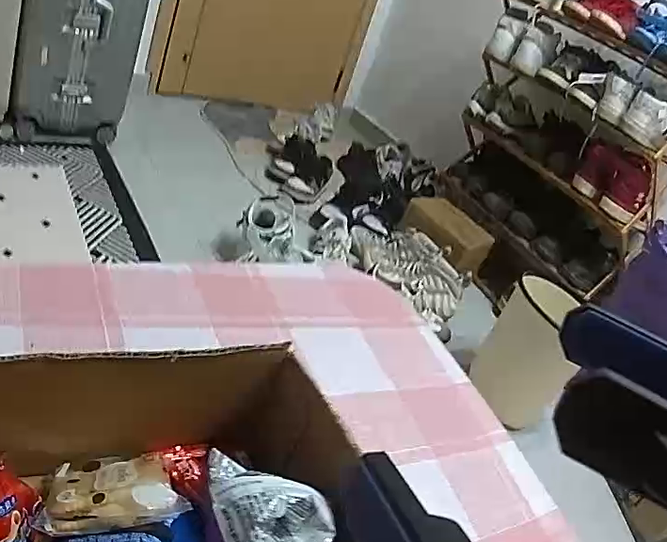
Q: Estimate depth: pixel (293,101).
A: 315 cm
Q: How far does the snack box at (123,390) lie from the point of view of this shot?
A: 32 cm
Q: Along the viewing direction, how far away is pixel (336,392)?
A: 56 cm
